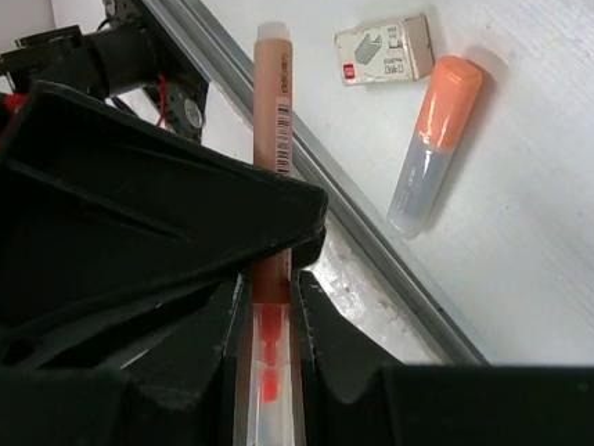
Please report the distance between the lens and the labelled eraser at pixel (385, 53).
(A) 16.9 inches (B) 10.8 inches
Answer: B
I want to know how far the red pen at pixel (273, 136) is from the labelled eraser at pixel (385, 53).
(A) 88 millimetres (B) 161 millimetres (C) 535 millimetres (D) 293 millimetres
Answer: B
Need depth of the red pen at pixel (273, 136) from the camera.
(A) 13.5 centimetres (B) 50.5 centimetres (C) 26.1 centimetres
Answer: A
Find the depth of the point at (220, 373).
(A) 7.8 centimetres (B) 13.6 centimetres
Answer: A
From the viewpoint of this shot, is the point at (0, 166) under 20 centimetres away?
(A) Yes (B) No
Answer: A
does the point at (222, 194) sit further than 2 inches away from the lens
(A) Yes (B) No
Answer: A
